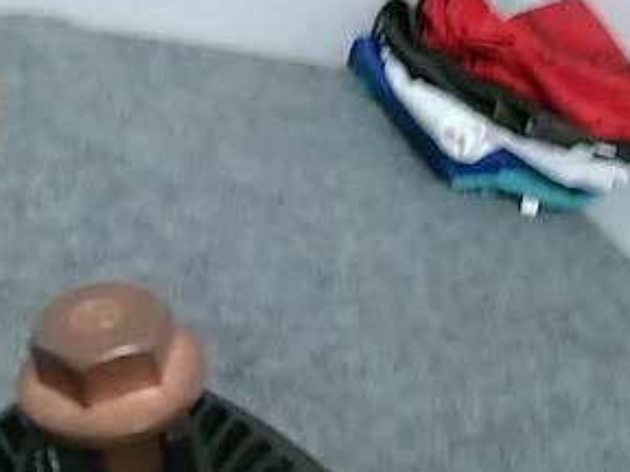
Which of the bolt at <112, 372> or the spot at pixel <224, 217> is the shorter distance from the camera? the bolt at <112, 372>
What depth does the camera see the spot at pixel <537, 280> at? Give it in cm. 64.1 cm
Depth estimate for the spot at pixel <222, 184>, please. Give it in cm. 53.0 cm
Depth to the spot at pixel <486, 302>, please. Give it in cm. 58.7 cm
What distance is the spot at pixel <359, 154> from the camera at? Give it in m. 0.651 m
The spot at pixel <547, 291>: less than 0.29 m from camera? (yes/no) no
